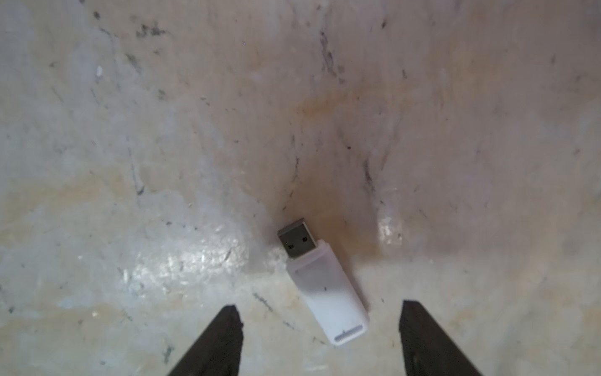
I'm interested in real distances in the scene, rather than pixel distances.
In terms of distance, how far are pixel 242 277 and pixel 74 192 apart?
0.235 ft

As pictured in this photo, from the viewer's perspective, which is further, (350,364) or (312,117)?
(350,364)

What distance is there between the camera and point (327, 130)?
0.348 ft

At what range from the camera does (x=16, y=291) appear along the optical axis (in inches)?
4.99

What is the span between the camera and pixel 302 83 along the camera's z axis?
0.332ft

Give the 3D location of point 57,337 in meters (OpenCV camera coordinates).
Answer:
(-0.104, 0.059, 0.133)

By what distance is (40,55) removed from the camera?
0.329 ft

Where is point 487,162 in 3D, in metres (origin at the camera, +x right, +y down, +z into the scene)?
(0.076, -0.010, 0.108)

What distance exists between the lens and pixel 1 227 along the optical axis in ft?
0.391

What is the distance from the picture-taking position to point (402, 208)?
0.375 feet

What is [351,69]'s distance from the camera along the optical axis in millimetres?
100

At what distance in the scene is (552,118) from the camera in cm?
10.3

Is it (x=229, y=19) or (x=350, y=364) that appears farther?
(x=350, y=364)

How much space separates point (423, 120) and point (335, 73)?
3.8 centimetres

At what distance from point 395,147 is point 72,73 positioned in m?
0.120

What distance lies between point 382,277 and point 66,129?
0.135 metres

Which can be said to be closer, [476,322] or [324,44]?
[324,44]

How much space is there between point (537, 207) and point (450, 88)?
0.062 meters

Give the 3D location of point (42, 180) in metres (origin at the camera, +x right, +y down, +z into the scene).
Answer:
(-0.097, -0.003, 0.113)

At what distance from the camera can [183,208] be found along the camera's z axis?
4.56 inches

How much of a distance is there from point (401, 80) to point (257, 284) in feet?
0.318
